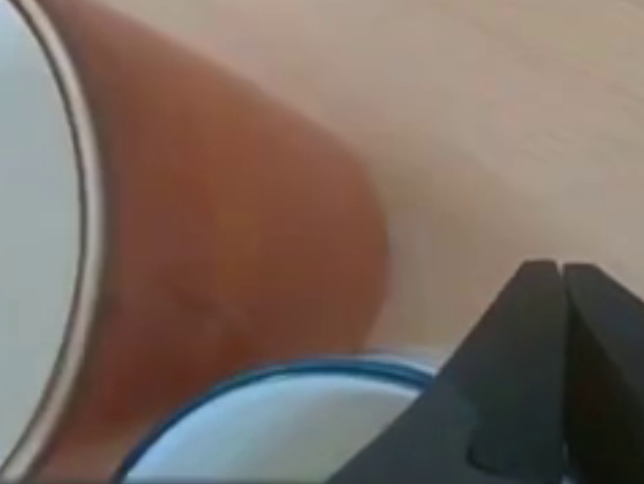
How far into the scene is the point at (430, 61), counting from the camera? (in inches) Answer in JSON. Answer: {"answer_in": 8.5}
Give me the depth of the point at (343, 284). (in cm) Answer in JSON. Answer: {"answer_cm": 19.2}
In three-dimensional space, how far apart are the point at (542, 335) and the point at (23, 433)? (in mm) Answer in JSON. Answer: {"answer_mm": 68}
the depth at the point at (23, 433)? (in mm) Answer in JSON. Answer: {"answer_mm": 118}
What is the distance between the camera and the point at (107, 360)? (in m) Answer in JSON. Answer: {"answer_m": 0.119}
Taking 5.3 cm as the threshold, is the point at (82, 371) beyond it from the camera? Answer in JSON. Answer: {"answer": true}
